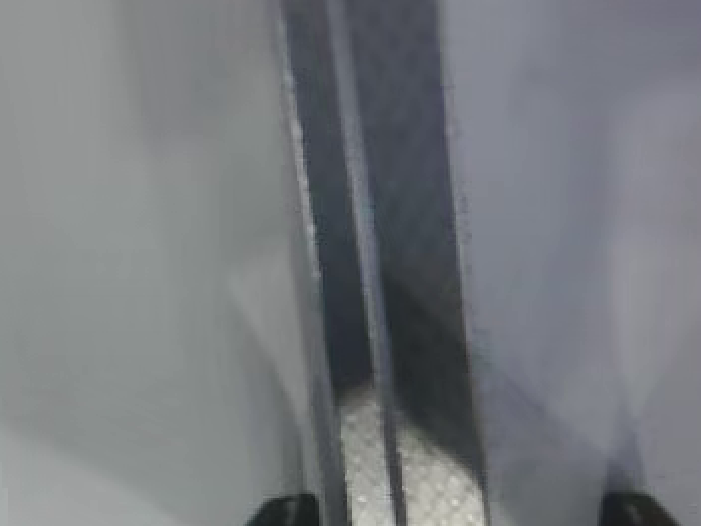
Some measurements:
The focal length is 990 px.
please estimate depth for the spot at pixel column 360, row 109
Measure in m. Just the number. Answer: 0.108
How far is the spot at pixel column 97, row 376 from me, looking through this camera, in m? Just the number. Answer: 0.122
Please tell me the depth of the spot at pixel column 422, row 209 as seen from the camera. Measure in m. Just the number. Answer: 0.111
Looking at this photo, what's the depth of the spot at pixel column 509, row 278, in m? Just the number. Answer: 0.113
Give the depth of the spot at pixel column 344, row 145 relative to the camera. Measure in m. Just the number. Answer: 0.109
what depth is the spot at pixel column 406, row 366 at
Measure in m. Just the number. Answer: 0.115
